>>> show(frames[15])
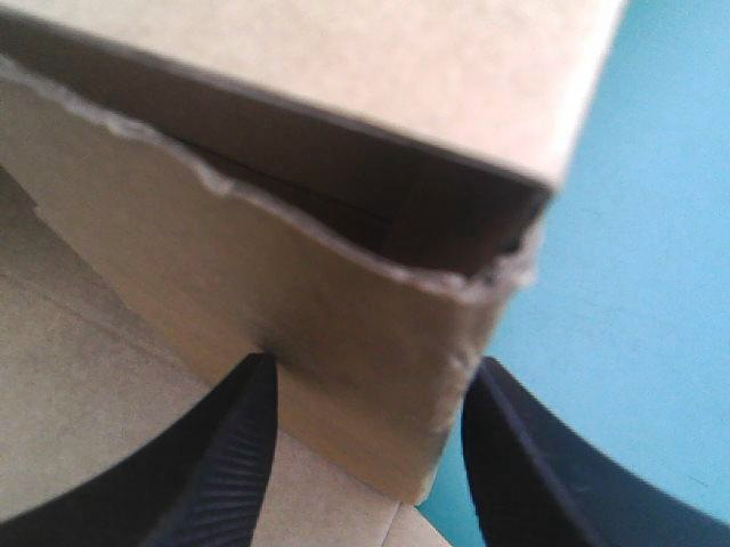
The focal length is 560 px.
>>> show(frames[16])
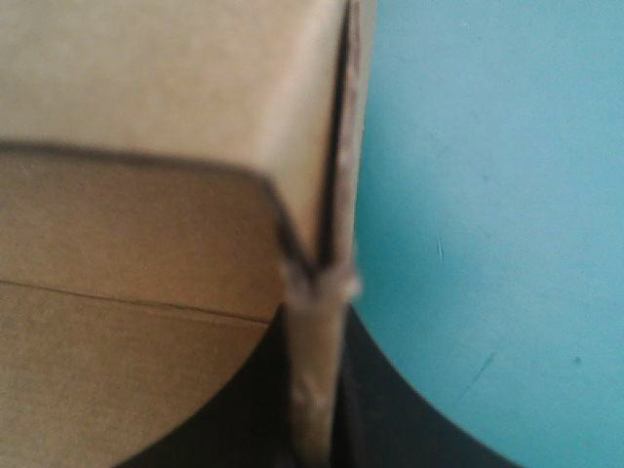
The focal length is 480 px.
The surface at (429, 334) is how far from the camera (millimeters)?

220 mm.

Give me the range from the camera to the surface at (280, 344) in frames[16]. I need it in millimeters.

95 mm.

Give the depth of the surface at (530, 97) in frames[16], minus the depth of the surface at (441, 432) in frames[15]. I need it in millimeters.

92 mm.

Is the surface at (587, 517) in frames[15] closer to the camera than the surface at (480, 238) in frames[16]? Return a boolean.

True

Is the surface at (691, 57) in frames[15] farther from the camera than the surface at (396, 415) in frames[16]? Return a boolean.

True

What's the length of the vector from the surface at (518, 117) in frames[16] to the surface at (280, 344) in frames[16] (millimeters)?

161 mm.

